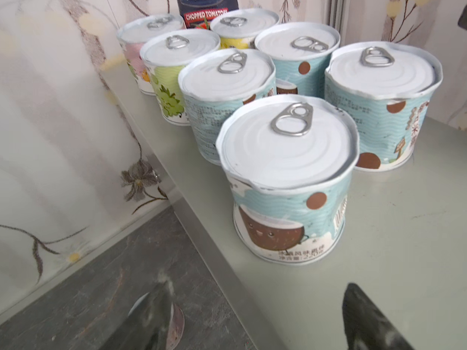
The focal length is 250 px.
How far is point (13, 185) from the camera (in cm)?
43.1
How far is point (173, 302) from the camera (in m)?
0.466
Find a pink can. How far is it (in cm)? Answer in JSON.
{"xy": [144, 28], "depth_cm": 28.2}
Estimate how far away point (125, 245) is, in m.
0.558
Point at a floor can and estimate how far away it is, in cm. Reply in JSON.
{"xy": [226, 79], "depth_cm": 18.4}
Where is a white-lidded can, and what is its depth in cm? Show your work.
Location: (288, 139)
Edges: (223, 168), (348, 187)
Size in the image = √((348 - 223)² + (187 - 168)²) = 126 px
Real size ≈ 5.9 cm
Depth = focal length × real size / size in the image = 250 × 5.9 / 126 = 11.7 cm
